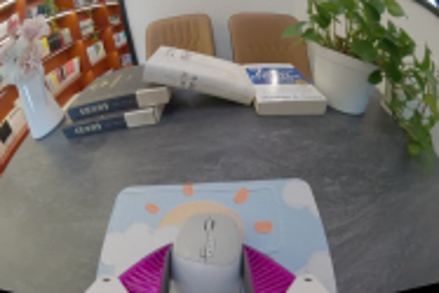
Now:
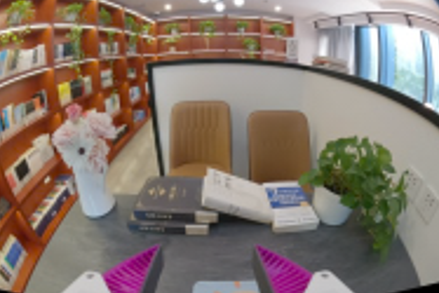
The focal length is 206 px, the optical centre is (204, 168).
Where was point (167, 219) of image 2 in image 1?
[104, 110]
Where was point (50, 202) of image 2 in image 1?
hidden
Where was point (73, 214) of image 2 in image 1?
[25, 143]
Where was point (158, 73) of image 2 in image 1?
[130, 0]
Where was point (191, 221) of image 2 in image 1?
[133, 107]
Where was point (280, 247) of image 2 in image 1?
[268, 132]
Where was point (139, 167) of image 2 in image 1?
hidden
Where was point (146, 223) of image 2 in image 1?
[81, 123]
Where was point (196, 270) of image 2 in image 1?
[128, 172]
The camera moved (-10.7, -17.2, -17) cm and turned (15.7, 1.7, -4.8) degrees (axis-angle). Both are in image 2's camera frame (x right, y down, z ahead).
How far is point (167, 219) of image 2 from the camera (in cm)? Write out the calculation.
Match in image 1: (104, 110)
Lens distortion: too large to triangulate
Estimated depth ≈ 55.4 cm
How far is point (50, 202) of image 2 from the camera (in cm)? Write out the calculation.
Match in image 1: hidden, so can't triangulate
Estimated depth ≈ 149.9 cm
